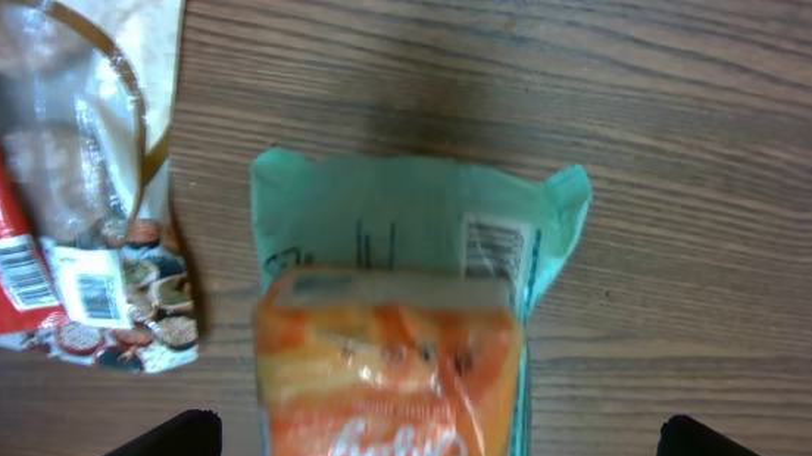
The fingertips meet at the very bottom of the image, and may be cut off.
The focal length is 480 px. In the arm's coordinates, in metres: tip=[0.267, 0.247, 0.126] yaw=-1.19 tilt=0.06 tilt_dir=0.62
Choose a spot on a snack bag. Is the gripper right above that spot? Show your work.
Snack bag: at (402, 215)
Going straight down, the gripper lands at: (440, 433)
Gap right in the image ≈ -0.010 m
Gap up in the image ≈ 0.037 m
Image right, in the arm's axes = (cos(yaw), sin(yaw)) = (cos(-1.19), sin(-1.19)) = (0.372, -0.928)
Image up, in the arm's axes = (-sin(yaw), cos(yaw)) = (0.928, 0.372)
Move = gap right × image right + gap up × image up = -0.010 × (0.372, -0.928) + 0.037 × (0.928, 0.372) = (0.031, 0.023) m
New position = tip + move = (0.267, 0.247) + (0.031, 0.023) = (0.298, 0.270) m
Length of the move = √(0.031² + 0.023²) = 0.039 m
Lined up (within 0.02 m)? 0.039 ≥ 0.02, so no
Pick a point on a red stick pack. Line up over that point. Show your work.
Red stick pack: at (15, 294)
Going straight down, the gripper lands at: (440, 433)
Gap right in the image ≈ -0.183 m
Gap up in the image ≈ -0.018 m (measured parallel to the ground, though from here the point appears above the landing spot)
Image right, in the arm's axes = (cos(yaw), sin(yaw)) = (cos(-1.19), sin(-1.19)) = (0.372, -0.928)
Image up, in the arm's axes = (-sin(yaw), cos(yaw)) = (0.928, 0.372)
Move = gap right × image right + gap up × image up = -0.183 × (0.372, -0.928) + (-0.018) × (0.928, 0.372) = (-0.085, 0.163) m
New position = tip + move = (0.267, 0.247) + (-0.085, 0.163) = (0.182, 0.410) m
Length of the move = √((-0.085)² + 0.163²) = 0.184 m
Lined up to begin with (within 0.02 m)? 0.184 ≥ 0.02, so no
